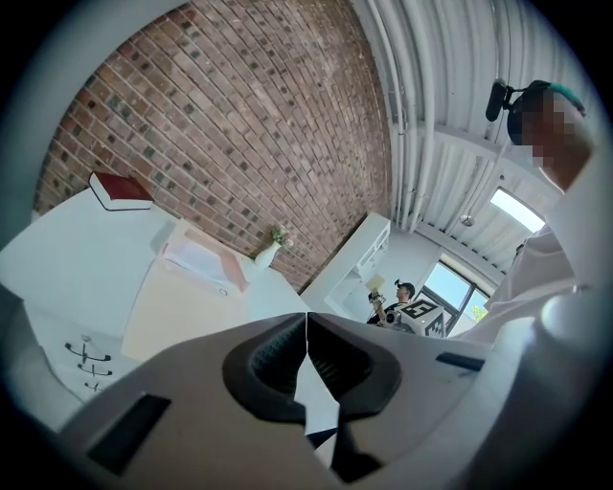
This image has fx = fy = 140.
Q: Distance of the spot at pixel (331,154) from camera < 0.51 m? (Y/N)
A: N
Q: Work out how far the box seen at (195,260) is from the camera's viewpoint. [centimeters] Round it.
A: approximately 47 cm
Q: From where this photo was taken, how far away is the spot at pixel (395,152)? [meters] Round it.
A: approximately 1.47 m
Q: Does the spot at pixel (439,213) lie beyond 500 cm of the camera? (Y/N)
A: N
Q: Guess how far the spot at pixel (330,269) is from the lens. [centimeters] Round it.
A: approximately 168 cm
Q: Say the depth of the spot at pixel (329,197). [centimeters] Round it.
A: approximately 123 cm
